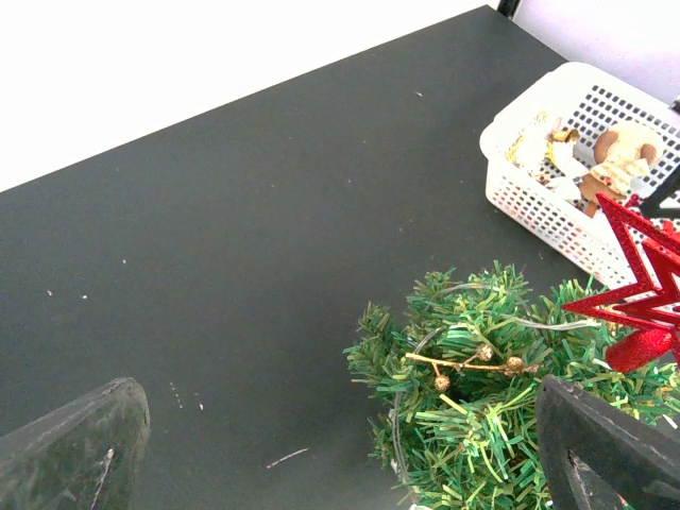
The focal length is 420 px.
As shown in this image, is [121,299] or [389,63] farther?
[389,63]

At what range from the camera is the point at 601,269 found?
0.50m

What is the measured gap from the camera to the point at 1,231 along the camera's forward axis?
1.678ft

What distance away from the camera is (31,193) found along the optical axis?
1.775 ft

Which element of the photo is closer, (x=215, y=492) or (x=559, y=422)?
(x=559, y=422)

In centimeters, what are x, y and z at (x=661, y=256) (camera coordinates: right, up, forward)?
(9.9, 0.0, 12.8)

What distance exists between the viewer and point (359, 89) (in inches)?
26.92

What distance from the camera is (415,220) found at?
0.56 m

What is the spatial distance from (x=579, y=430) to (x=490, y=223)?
52.0 cm

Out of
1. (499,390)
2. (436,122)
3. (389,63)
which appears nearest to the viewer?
(499,390)

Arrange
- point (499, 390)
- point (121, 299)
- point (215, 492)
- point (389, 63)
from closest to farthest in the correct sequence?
point (499, 390)
point (215, 492)
point (121, 299)
point (389, 63)

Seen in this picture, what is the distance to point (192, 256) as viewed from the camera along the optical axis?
0.51 metres

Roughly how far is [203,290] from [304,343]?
0.14 meters

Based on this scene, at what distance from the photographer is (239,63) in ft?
2.00

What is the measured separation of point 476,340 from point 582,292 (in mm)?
80

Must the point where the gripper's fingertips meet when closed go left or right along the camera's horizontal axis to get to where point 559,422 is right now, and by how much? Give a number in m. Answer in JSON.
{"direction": "right", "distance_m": 0.044}

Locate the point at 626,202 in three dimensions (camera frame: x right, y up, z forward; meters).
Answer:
(0.412, 0.080, 0.598)

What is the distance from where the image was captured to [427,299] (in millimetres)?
273

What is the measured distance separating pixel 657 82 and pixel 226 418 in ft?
2.89

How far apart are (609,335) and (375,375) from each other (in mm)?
154

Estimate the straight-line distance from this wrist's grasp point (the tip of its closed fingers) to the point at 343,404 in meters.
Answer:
0.36

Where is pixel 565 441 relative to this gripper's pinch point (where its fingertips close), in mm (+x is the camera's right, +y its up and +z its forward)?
(44, -3, -14)

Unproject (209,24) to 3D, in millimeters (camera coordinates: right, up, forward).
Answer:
(-173, 306, 542)

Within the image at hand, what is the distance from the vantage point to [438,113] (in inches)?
26.33

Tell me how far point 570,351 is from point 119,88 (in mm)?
586

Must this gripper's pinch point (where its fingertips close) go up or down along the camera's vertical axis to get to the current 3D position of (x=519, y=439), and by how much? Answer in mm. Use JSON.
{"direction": "down", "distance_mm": 43}

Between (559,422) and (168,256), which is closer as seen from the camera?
(559,422)
